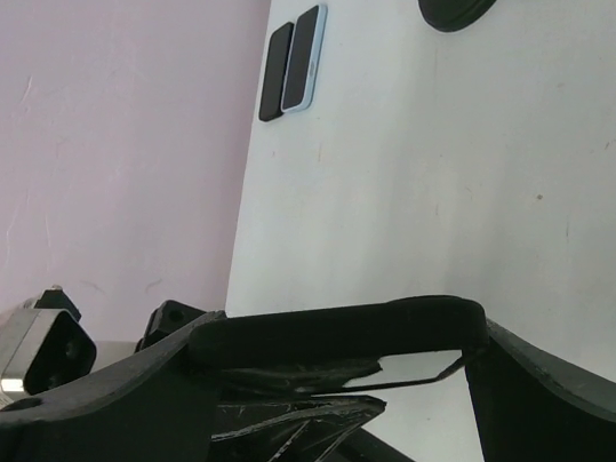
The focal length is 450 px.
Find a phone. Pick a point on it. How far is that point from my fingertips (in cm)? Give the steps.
Where the fingertips would meet: at (344, 321), depth ≈ 14.9 cm
Phone: at (278, 50), depth ≈ 71.8 cm
Forward = object depth − fingertip depth = 71.8 − 14.9 = 56.9 cm
Right of the fingertips ≈ -11.1 cm
Down from the fingertips ≈ -37.2 cm
Straight-line distance = √(forward² + right² + down²) = √(56.9² + (-11.1)² + (-37.2)²) = 68.9 cm
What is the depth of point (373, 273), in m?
0.492
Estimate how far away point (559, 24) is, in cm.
34.4
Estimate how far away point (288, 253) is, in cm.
64.7
